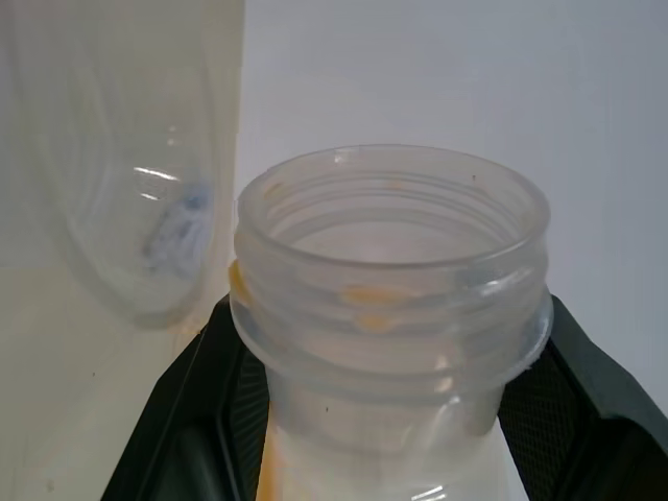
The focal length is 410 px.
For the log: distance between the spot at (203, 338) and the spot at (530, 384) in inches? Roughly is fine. 2
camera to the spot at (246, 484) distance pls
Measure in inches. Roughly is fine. 3
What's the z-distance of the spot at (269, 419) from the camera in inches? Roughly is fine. 3
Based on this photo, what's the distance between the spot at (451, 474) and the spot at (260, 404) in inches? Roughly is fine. 2
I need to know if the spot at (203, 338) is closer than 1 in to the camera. No.
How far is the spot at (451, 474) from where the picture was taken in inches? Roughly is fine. 3
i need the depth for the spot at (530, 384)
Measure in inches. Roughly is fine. 3
